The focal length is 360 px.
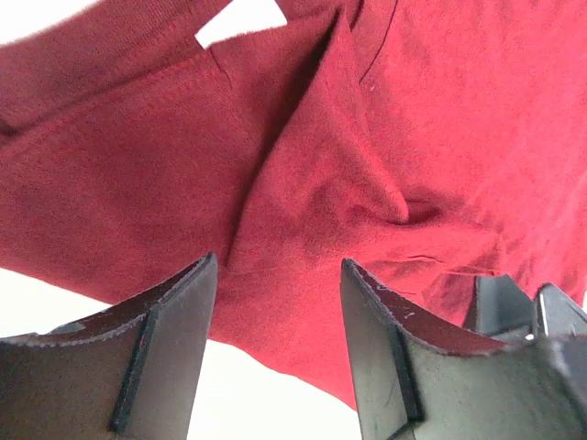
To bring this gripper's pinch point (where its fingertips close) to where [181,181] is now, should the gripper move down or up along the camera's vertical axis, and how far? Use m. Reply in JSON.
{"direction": "up", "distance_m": 0.034}

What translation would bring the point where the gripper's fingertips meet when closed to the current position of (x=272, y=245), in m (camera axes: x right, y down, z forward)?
(-0.004, -0.006, 0.036)

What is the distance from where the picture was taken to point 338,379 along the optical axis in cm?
30.7

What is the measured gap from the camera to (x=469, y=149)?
235 mm

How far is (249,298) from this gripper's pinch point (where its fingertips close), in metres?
0.06

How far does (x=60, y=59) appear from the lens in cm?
11.2

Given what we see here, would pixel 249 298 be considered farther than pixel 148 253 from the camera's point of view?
Yes

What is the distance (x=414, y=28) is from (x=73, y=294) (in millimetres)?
197

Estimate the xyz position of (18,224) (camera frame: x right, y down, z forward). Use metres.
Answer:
(-0.091, 0.001, 0.118)

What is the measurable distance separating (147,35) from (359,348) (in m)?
0.12

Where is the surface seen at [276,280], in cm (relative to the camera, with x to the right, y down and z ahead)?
(-0.9, 3.3, 20.1)

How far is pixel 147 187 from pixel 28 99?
46 mm

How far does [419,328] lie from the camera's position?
78 mm

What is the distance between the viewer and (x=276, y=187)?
0.17 meters

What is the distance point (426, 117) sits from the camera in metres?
0.20

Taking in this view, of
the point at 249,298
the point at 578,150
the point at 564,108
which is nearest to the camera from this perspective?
the point at 249,298

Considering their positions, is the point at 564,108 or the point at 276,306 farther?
the point at 564,108

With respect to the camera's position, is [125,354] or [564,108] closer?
[125,354]

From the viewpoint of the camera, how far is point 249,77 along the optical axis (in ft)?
0.46

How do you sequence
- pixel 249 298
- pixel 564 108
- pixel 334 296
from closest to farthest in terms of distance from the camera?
pixel 249 298 → pixel 334 296 → pixel 564 108

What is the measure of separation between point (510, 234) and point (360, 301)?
287 mm

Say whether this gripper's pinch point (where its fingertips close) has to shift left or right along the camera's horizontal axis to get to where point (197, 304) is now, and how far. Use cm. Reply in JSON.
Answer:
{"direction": "left", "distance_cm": 2.6}

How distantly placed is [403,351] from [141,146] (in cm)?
11.3

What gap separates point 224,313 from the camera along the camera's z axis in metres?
0.19

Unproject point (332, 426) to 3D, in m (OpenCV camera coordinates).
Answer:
(0.040, 0.204, 0.355)

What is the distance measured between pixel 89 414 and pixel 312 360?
21.7cm

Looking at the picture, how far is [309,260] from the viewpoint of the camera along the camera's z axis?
0.20m
